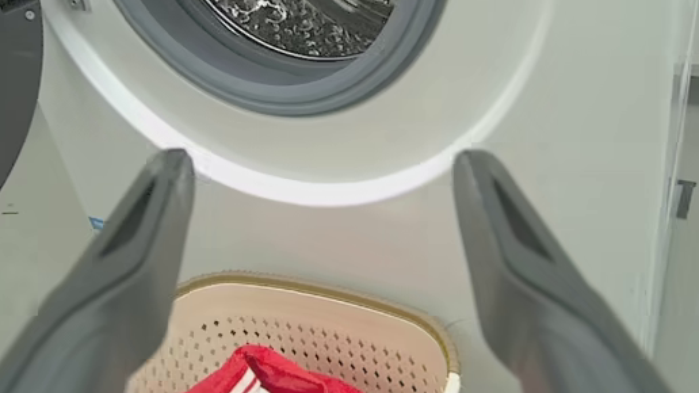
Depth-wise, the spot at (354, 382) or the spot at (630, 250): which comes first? The spot at (630, 250).
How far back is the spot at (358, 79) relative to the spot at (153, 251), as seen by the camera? 0.388 m.
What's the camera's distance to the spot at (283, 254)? 0.593 m.
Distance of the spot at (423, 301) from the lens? 0.550 m.
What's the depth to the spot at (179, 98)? 0.571 m.
